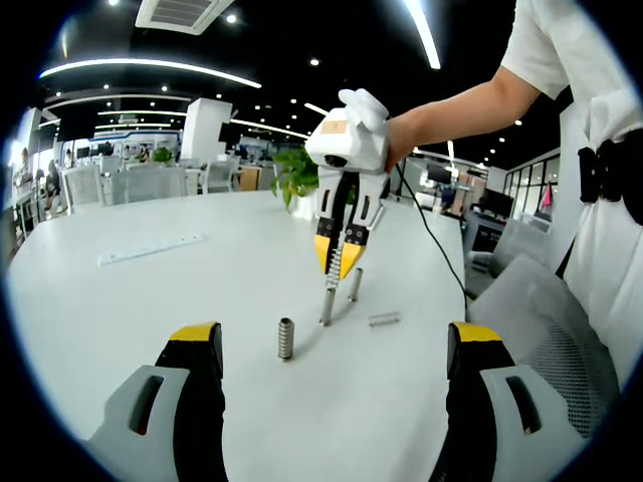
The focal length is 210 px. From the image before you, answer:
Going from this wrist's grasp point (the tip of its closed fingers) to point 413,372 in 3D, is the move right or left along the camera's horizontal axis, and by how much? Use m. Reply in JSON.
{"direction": "right", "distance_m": 0.099}

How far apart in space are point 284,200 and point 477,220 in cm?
261.1

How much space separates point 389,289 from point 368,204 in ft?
0.770

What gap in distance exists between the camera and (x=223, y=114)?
14.807 feet

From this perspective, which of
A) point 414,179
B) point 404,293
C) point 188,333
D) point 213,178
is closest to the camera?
point 188,333

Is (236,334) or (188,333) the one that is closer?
(188,333)

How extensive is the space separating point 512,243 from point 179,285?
1925mm

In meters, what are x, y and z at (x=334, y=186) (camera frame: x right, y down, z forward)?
(0.004, -0.057, 0.242)

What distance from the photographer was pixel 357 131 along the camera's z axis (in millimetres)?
166

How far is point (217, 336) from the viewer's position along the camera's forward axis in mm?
87

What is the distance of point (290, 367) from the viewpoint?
0.202 metres

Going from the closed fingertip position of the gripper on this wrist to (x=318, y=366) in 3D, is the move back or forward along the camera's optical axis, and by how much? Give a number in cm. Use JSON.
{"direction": "forward", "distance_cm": 9.6}

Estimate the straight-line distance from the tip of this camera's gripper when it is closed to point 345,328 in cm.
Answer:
17.9

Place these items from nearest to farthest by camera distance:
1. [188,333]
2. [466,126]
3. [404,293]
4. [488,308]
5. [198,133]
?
[188,333]
[466,126]
[488,308]
[404,293]
[198,133]

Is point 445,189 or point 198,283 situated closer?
point 198,283

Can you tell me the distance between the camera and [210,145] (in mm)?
4491

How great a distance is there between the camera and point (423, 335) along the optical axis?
27.7cm

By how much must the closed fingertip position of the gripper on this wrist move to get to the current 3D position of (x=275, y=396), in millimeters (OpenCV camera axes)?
(-58, 100, 46)

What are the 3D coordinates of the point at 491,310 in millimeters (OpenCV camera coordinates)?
(278, 130, 274)

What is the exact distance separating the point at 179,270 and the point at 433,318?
469 millimetres

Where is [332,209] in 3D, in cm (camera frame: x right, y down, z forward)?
(0.2, -3.1, 24.7)

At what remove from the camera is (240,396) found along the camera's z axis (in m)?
0.150

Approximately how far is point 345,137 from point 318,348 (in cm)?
23.6

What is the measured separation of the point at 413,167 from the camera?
17.272ft

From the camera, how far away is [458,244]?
815 mm

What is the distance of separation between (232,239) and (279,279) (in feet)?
0.715

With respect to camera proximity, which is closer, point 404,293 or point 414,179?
point 404,293
